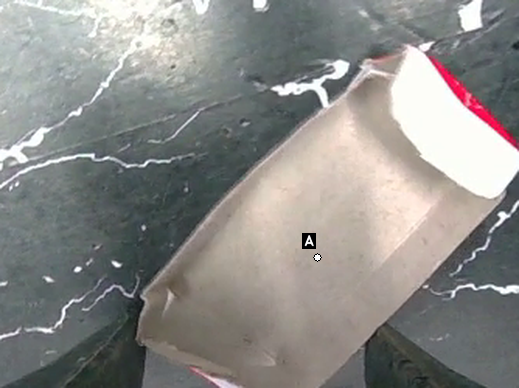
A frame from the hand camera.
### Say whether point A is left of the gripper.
Nope.

